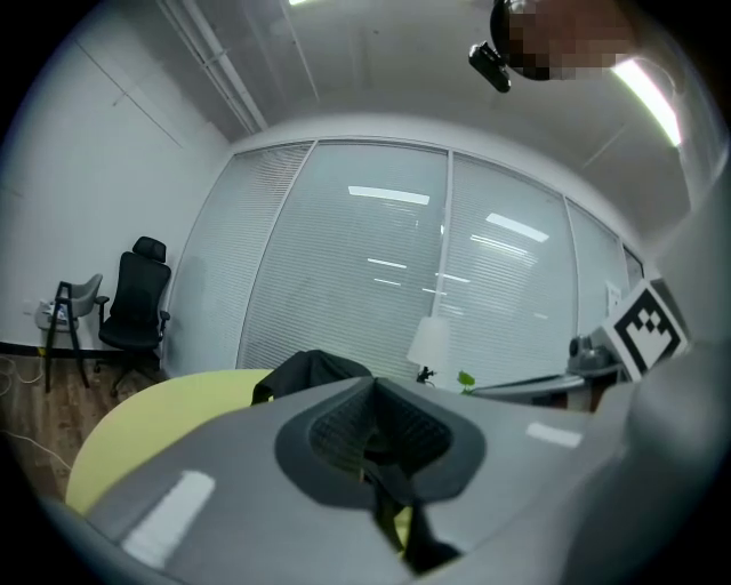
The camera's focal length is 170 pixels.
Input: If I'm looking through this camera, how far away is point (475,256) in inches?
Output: 36.5 inches
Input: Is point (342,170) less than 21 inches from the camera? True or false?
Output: false
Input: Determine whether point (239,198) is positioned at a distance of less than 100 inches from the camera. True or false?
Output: true
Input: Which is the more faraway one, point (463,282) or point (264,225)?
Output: point (264,225)
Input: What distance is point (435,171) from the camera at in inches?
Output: 42.0 inches
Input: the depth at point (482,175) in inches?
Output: 40.7 inches
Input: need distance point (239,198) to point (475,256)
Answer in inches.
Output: 75.9 inches
